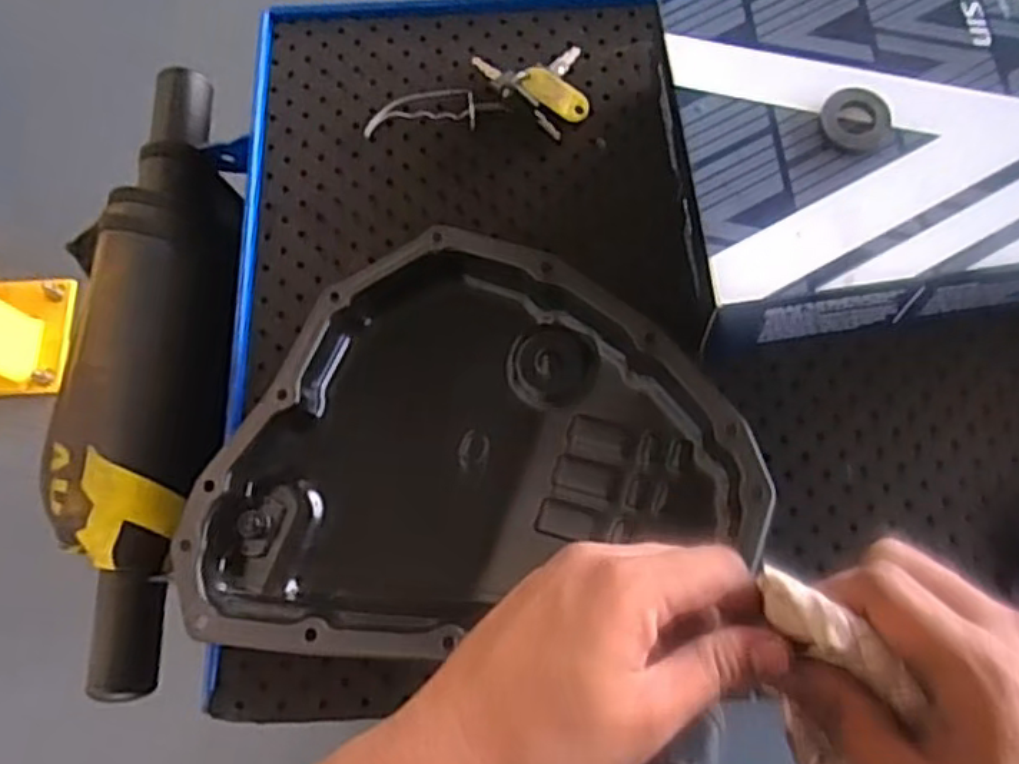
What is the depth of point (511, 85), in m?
0.531
